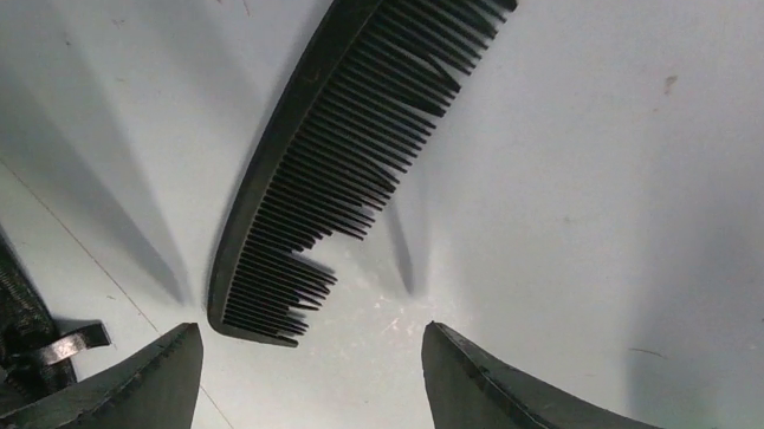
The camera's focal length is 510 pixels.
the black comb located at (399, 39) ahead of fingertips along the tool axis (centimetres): 2.9
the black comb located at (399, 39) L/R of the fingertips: right
